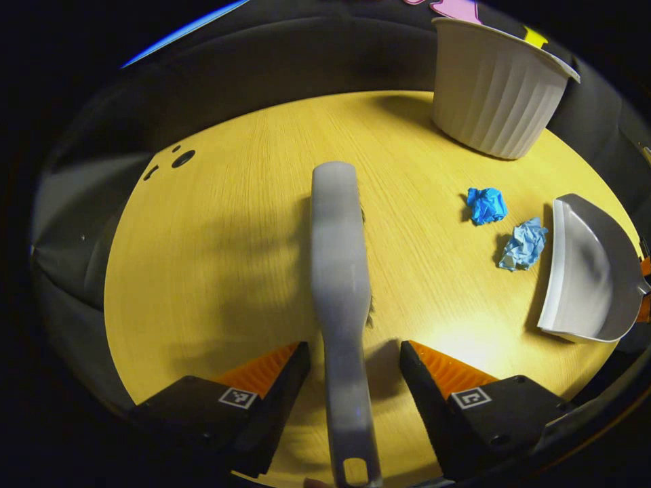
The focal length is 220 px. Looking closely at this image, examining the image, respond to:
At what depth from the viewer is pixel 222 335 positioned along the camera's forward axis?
0.147 m

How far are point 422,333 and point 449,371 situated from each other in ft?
0.160

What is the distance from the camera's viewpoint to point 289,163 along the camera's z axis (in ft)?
0.724

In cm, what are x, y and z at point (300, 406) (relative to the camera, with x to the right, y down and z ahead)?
(-2.4, 13.2, 11.5)

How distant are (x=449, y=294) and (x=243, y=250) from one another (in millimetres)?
170

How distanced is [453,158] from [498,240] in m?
0.119

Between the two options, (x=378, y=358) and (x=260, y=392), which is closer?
(x=260, y=392)

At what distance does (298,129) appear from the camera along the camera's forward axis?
10.08 inches

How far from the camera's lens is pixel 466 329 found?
0.395 feet

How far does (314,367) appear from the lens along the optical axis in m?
0.129

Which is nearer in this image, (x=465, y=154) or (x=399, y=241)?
(x=399, y=241)

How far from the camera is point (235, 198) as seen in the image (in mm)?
208

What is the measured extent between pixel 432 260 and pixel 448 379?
0.100 metres

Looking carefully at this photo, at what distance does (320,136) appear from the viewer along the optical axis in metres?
0.239

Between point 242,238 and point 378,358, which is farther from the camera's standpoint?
point 242,238

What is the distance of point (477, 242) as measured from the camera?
147 mm

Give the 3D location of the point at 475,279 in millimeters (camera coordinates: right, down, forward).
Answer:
(113, 31, 134)
